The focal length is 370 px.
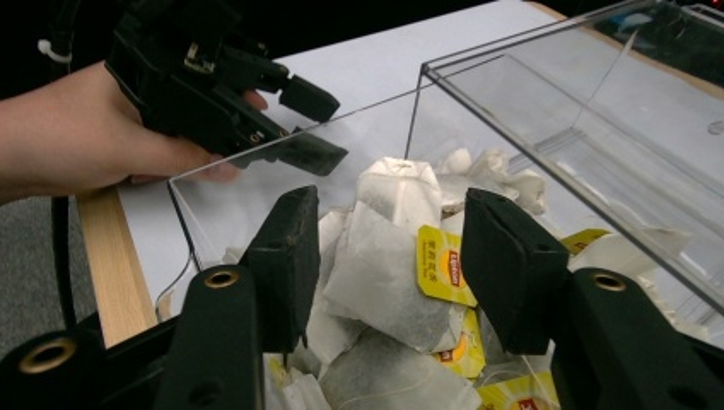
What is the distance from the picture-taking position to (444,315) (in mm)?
135

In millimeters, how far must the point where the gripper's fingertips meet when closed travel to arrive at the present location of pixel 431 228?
38

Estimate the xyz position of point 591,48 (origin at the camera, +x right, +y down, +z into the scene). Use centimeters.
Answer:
(14.0, -9.5, 22.5)

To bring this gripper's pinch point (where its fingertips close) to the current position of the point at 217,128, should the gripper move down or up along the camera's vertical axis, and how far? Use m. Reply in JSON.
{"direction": "up", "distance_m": 0.047}

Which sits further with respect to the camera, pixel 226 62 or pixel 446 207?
pixel 226 62

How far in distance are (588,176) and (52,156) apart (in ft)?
1.137

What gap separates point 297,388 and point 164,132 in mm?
171

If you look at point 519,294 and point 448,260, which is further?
point 448,260

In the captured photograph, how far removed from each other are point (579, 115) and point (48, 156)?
1.190 ft

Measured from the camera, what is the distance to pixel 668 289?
12.6cm

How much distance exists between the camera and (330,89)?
0.333m

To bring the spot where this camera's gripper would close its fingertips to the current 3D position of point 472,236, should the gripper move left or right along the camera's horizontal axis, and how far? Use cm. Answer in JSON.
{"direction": "right", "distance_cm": 2.0}

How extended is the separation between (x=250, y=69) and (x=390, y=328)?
18.8cm

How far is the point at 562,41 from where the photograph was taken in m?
0.201

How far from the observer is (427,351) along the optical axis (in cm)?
13.0

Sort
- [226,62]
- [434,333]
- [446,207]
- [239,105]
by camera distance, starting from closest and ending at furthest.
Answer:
[434,333]
[446,207]
[239,105]
[226,62]

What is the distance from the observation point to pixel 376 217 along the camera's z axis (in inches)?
5.45

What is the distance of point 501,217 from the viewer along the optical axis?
84 mm

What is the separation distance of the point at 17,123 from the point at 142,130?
0.060 m

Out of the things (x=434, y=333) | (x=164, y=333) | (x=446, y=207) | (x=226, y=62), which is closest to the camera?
(x=164, y=333)

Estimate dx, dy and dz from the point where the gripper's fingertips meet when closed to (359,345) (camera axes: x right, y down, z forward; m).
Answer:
(-0.010, 0.047, 0.028)

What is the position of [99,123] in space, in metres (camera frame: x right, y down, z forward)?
(-0.141, -0.044, 0.199)

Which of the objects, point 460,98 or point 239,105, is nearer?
point 460,98

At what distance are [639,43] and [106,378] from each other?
0.322m

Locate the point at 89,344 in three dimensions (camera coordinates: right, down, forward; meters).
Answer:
(-0.043, 0.022, 0.058)

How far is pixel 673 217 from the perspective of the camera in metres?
0.258

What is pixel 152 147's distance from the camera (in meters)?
0.208
